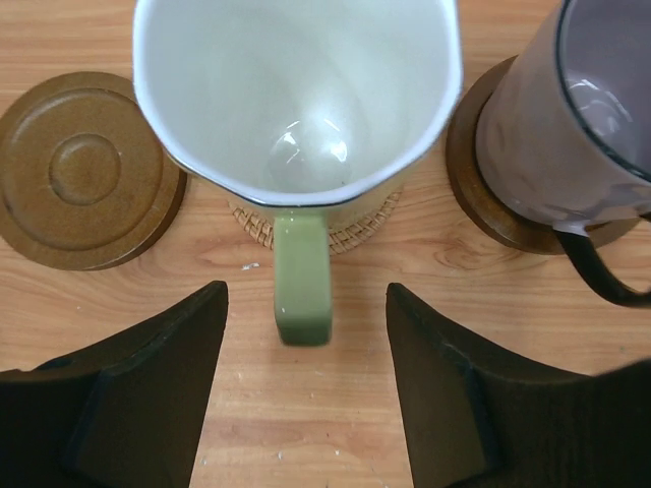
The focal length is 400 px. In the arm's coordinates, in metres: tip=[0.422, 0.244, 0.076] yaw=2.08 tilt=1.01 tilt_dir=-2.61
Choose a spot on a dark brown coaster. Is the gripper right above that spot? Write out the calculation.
Dark brown coaster: pixel (92, 187)
Where the gripper would land: (305, 293)
Error right in the picture ≈ -0.121 m
Error up in the picture ≈ 0.057 m
Picture right, in the arm's axes = (cos(yaw), sin(yaw)) = (cos(2.08), sin(2.08)) = (-0.487, 0.873)
Picture up, in the arm's axes = (-sin(yaw), cos(yaw)) = (-0.873, -0.487)
Move = error right · picture right + error up · picture up = -0.121 · (-0.487, 0.873) + 0.057 · (-0.873, -0.487) = (0.009, -0.133) m
New position = tip + move = (0.422, 0.244) + (0.009, -0.133) = (0.431, 0.111) m
Length of the move = √(0.009² + (-0.133)²) = 0.133 m
Lined up (within 0.02 m)? 0.133 ≥ 0.02, so no
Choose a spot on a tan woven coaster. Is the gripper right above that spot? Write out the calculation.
Tan woven coaster: pixel (347, 239)
Where the gripper would land: (305, 293)
Error right in the picture ≈ 0.017 m
Error up in the picture ≈ 0.028 m
Picture right, in the arm's axes = (cos(yaw), sin(yaw)) = (cos(2.08), sin(2.08)) = (-0.487, 0.873)
Picture up, in the arm's axes = (-sin(yaw), cos(yaw)) = (-0.873, -0.487)
Move = error right · picture right + error up · picture up = 0.017 · (-0.487, 0.873) + 0.028 · (-0.873, -0.487) = (-0.033, 0.001) m
New position = tip + move = (0.422, 0.244) + (-0.033, 0.001) = (0.389, 0.245) m
Length of the move = √((-0.033)² + 0.001²) = 0.033 m
Lined up (within 0.02 m)? 0.033 ≥ 0.02, so no
